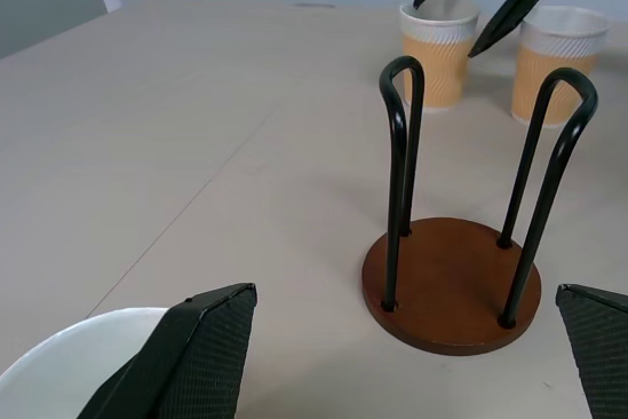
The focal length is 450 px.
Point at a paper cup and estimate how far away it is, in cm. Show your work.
Position in the image: (439, 30)
Edges: (404, 53), (468, 53)
Span in pixels = 468 - 404 = 64 px
True span ≈ 5.8 cm
Depth = focal length × true span / span in pixels = 450 × 5.8 / 64 = 40.8 cm
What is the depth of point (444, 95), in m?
0.426
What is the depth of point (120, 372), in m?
0.068
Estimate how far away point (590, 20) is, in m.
0.381
